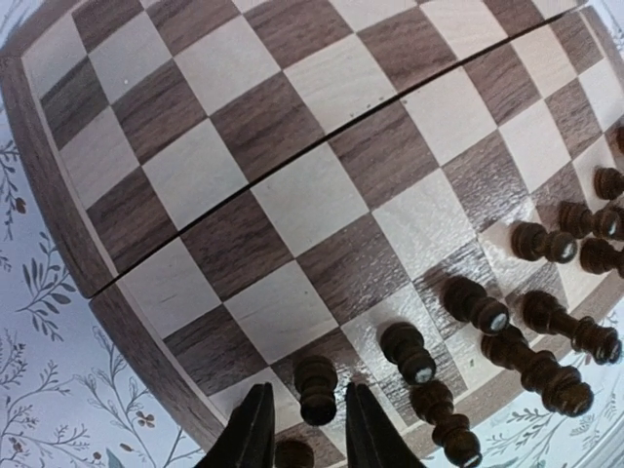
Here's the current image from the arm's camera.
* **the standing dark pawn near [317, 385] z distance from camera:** 0.101 m
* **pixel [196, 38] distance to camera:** 0.106 m
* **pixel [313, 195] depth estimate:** 0.111 m
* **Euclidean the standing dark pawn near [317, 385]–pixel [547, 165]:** 0.124 m
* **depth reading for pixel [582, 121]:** 0.110 m
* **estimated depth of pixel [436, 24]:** 0.106 m
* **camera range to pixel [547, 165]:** 0.112 m
